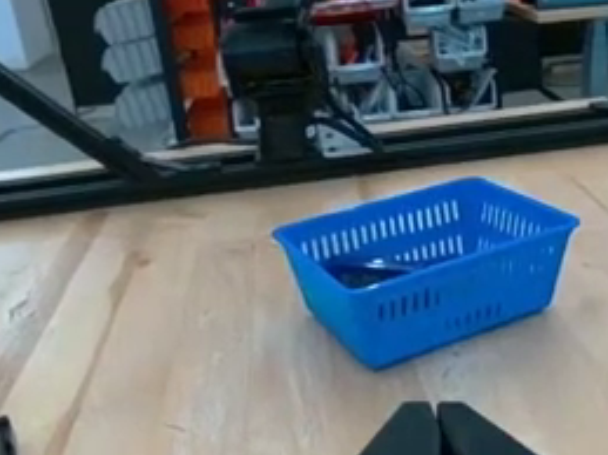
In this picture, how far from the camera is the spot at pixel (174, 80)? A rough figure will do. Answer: 252 cm
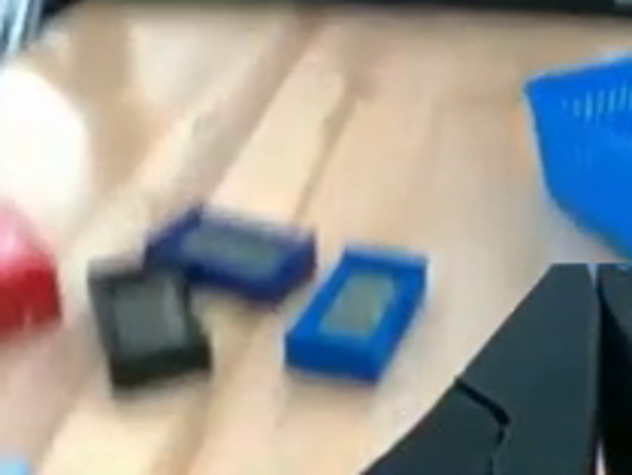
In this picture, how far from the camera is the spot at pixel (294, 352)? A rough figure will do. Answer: 36 cm
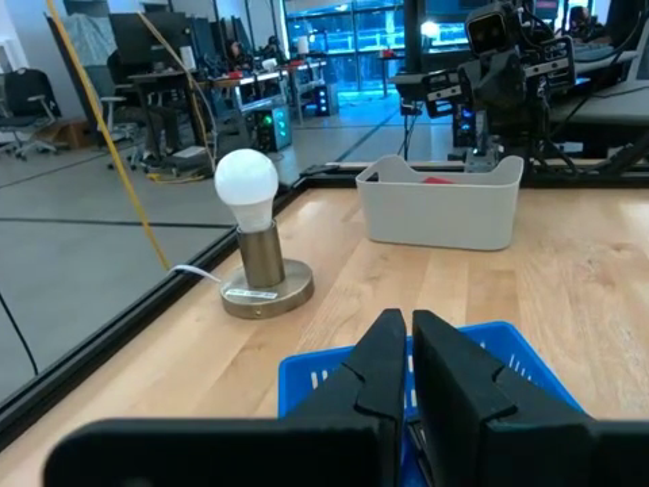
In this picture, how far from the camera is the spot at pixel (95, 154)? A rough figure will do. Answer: 550 cm
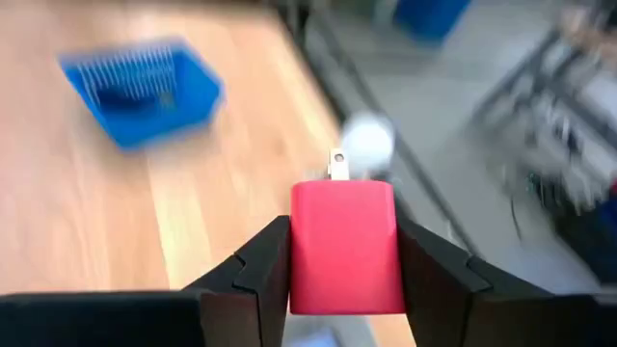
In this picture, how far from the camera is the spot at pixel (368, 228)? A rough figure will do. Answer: 9 cm
